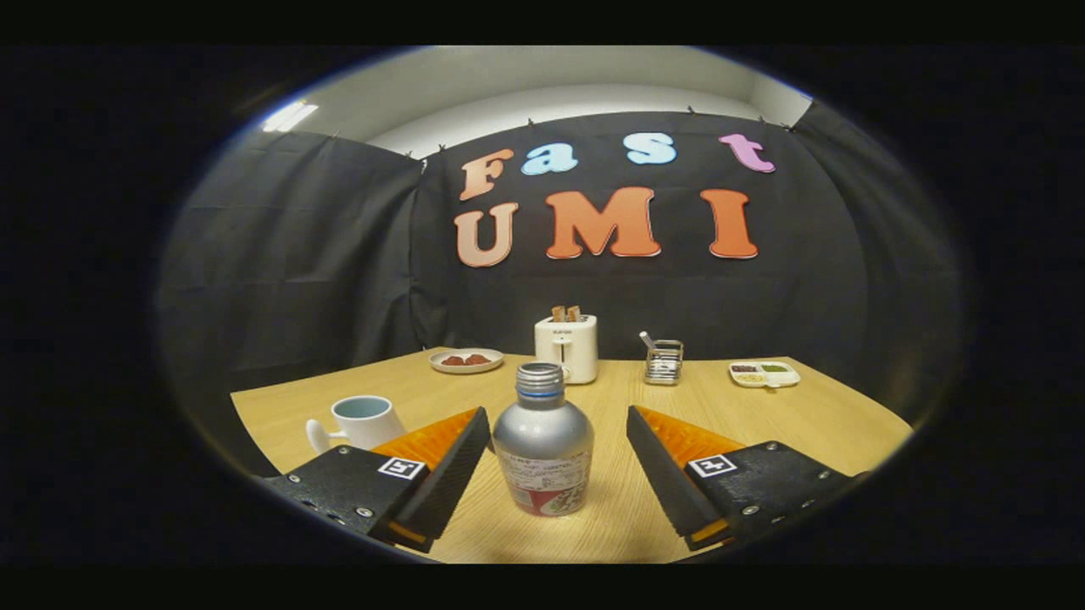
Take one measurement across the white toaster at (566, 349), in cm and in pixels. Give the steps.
Real span ≈ 12.5 cm
Endpoints: (536, 349), (597, 349)
Span in pixels = 597 − 536 = 61 px
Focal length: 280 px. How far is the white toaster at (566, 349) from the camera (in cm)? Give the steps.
Depth = focal length × real span / span in pixels = 280 × 12.5 / 61 = 57.4 cm
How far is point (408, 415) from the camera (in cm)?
37.0
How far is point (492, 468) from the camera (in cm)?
25.3
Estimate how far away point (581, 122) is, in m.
0.752
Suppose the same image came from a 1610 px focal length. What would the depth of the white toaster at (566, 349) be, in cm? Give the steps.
Depth = focal length × real span / span in pixels = 1610 × 12.5 / 61 = 329.9 cm
